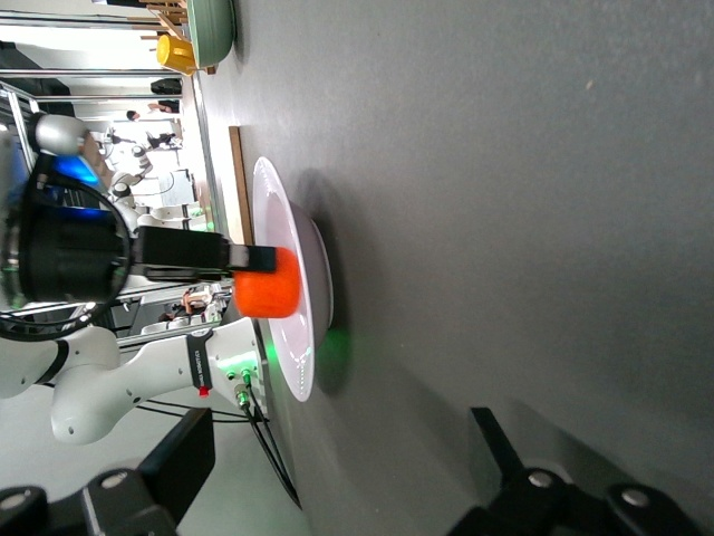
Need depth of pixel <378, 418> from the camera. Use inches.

11.7

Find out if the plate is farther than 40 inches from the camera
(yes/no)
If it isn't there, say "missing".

no

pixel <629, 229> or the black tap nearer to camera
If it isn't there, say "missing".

missing

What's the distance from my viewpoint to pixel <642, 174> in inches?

4.0

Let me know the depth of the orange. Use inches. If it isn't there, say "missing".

14.9

